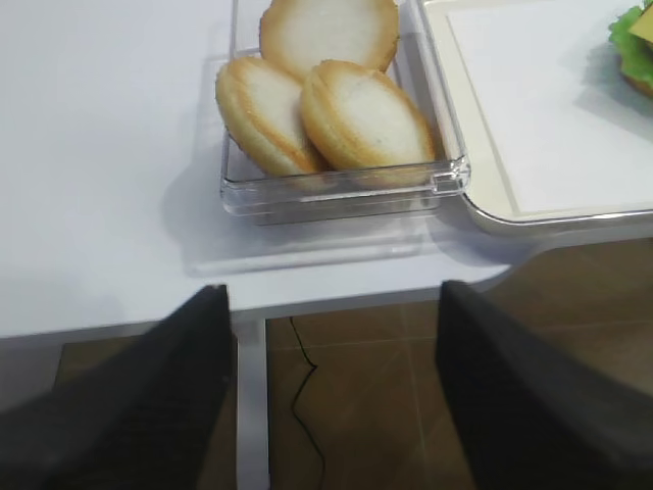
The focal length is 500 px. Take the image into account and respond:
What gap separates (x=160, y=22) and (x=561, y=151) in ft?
1.138

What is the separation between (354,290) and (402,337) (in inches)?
33.05

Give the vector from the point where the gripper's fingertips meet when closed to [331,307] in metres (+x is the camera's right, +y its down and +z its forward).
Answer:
(0.001, 0.022, 0.170)

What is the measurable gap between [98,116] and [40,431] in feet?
1.200

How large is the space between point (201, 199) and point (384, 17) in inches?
6.93

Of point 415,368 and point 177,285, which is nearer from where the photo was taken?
point 177,285

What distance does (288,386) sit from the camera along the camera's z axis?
1.041 metres

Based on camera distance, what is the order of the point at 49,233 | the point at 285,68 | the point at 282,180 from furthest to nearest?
the point at 285,68 → the point at 49,233 → the point at 282,180

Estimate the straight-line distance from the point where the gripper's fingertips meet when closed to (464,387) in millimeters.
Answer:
33

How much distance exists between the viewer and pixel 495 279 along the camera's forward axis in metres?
0.288

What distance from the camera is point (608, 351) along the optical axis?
1041 millimetres

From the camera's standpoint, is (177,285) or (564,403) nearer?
(564,403)

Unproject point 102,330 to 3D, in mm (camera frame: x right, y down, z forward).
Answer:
(-128, 61, 286)

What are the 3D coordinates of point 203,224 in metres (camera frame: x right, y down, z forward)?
(-0.079, 0.001, 0.319)

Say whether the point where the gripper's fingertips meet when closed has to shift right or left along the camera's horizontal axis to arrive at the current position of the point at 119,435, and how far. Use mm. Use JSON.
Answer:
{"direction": "left", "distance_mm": 27}

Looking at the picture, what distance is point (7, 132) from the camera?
37.9cm

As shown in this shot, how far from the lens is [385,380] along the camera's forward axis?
1.036 metres

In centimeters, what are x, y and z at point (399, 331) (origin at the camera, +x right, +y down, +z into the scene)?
(15.6, 23.9, 109.2)

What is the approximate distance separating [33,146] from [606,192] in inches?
15.42

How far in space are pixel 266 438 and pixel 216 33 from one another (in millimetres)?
795

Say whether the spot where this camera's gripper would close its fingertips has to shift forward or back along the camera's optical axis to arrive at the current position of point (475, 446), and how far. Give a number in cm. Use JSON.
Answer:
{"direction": "back", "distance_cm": 2.4}

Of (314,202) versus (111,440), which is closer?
(111,440)

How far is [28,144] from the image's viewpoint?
37.0 cm

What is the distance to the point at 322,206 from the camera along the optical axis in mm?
289

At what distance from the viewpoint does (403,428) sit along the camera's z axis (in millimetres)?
982

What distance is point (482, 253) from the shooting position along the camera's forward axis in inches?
11.55

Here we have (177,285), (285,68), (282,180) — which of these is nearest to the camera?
(282,180)
